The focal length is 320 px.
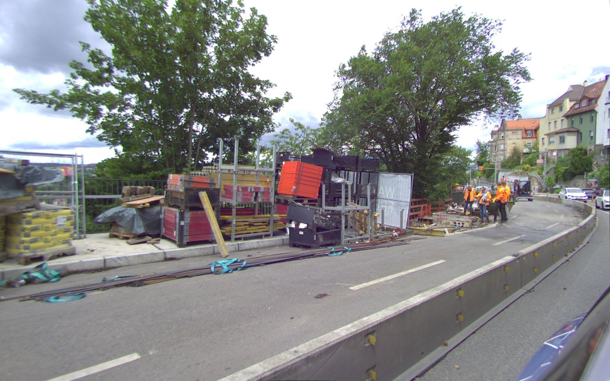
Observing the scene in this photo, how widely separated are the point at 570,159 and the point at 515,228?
226 ft

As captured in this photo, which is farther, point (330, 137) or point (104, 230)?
point (330, 137)

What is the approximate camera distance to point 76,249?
6150 mm

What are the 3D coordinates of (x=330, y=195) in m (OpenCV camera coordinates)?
(0.92, 0.24, 9.77)

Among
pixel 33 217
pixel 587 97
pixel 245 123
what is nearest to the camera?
pixel 33 217

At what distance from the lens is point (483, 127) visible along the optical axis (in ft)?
81.3

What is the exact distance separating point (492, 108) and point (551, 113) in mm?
72700

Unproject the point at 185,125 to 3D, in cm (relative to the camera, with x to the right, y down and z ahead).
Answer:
(-438, -225, 1197)

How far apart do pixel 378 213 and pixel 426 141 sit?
11.7 metres

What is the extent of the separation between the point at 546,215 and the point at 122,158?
67.9ft

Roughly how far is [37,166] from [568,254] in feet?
34.6

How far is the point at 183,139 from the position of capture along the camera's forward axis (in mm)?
11765

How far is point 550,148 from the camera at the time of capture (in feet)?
250

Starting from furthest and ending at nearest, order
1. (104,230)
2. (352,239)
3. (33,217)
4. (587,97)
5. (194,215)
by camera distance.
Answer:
(587,97), (352,239), (104,230), (194,215), (33,217)

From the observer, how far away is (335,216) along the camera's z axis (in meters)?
9.96

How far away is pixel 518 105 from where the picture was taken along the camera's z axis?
72.1 feet

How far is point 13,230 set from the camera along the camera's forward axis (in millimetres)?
5188

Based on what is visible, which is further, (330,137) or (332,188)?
(330,137)

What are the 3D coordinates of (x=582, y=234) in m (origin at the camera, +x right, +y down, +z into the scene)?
(7.62, 1.23, 8.53)

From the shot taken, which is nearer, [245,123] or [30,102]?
[30,102]

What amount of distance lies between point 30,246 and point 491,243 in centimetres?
1001

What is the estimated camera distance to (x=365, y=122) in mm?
18567

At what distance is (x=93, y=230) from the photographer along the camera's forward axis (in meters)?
9.06
